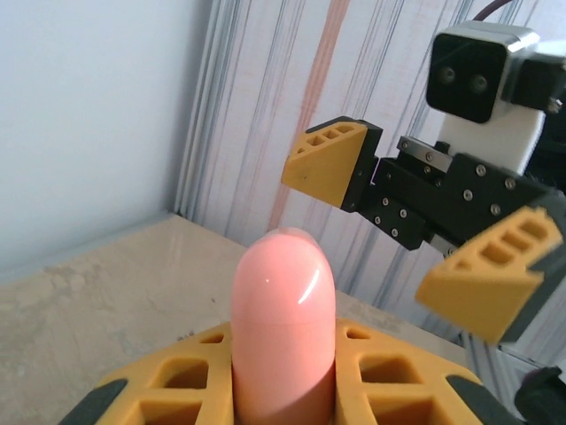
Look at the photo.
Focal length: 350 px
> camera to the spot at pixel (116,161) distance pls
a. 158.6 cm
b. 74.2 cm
b.
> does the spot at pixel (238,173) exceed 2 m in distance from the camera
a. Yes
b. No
b.
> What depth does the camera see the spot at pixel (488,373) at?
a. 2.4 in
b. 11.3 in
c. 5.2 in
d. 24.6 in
d.
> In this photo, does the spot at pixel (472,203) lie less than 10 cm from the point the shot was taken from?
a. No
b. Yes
a.
